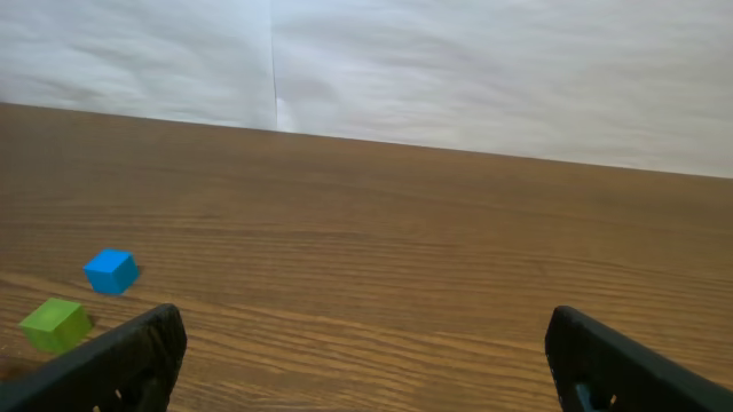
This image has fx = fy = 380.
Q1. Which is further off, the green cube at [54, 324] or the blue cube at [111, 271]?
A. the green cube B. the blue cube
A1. B. the blue cube

